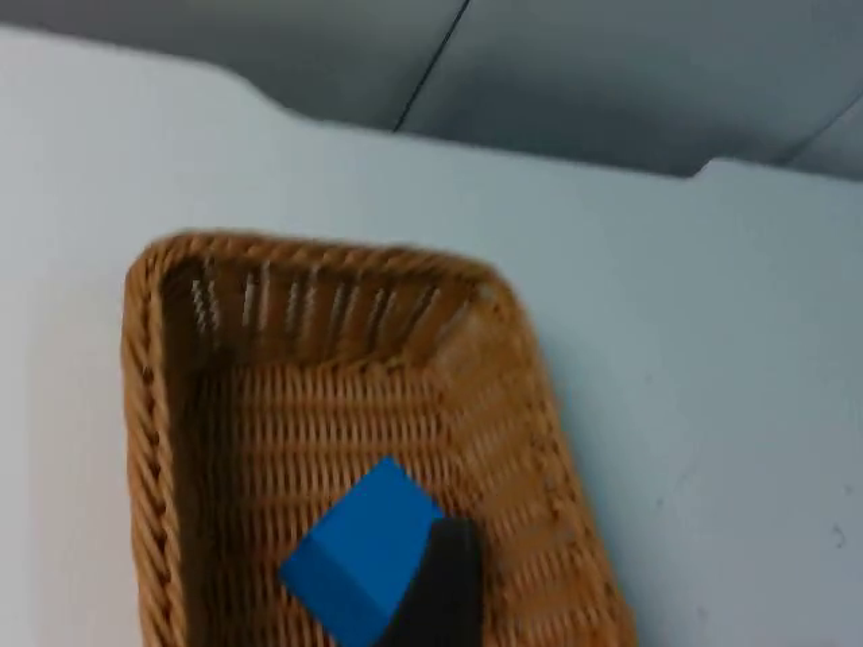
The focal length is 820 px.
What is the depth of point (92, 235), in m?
0.43
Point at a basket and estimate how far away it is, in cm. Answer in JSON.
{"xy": [289, 363], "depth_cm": 43.1}
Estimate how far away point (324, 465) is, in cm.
41.1
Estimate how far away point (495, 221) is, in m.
0.57
